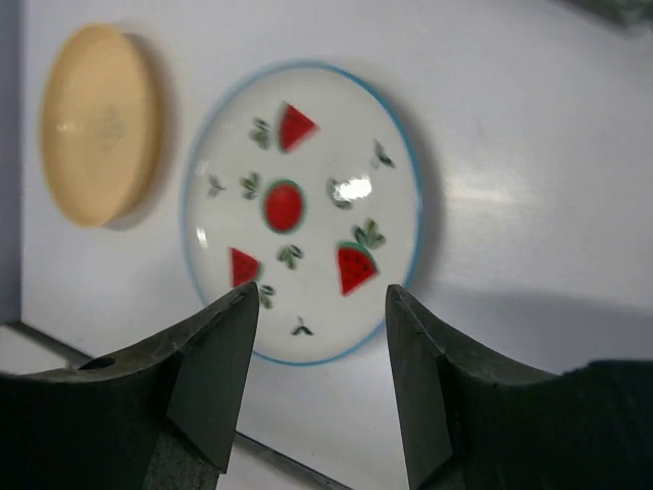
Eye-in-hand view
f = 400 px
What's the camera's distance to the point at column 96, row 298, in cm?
Approx. 45.7 cm
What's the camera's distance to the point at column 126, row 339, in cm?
Approx. 42.7 cm
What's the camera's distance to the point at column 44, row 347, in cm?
Approx. 50.5 cm
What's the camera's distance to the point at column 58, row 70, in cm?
Approx. 44.7 cm
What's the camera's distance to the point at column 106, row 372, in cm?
Approx. 6.8 cm
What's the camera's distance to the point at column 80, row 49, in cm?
Approx. 42.6 cm
